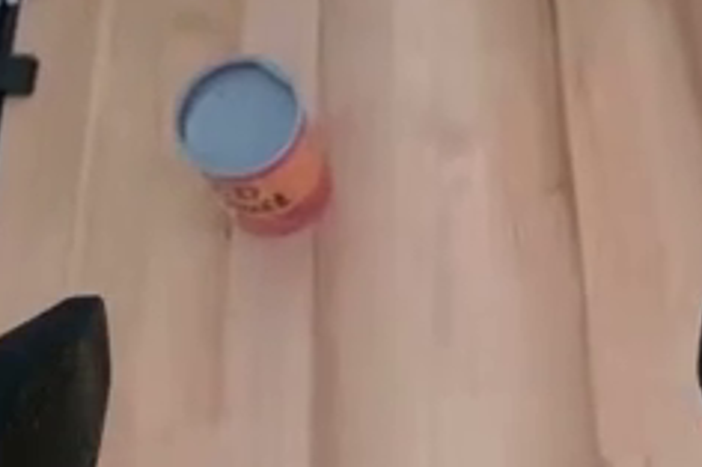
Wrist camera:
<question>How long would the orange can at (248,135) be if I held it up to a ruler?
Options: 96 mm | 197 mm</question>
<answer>96 mm</answer>
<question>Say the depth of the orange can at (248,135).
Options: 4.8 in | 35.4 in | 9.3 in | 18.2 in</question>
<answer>18.2 in</answer>
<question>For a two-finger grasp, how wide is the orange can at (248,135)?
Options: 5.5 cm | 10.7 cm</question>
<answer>5.5 cm</answer>
